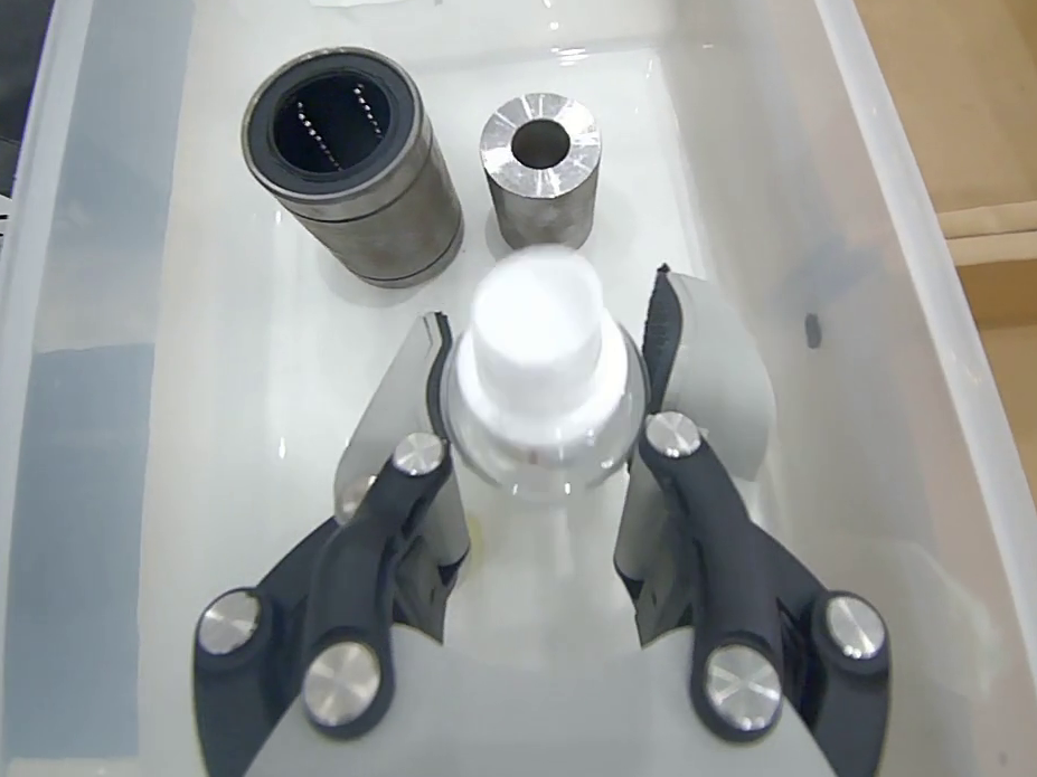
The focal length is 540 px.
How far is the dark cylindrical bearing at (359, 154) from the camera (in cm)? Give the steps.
Real size: about 7.8 cm
Edges: (277, 72), (456, 251)
Apparent size = sqrt((456 - 277)^2 + (251 - 72)^2) = 253 px
Distance from the camera = focal length * real size / apparent size = 540 * 7.8 / 253 = 16.6 cm
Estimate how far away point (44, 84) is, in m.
0.118
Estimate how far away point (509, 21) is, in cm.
21.4
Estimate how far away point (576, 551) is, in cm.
17.9
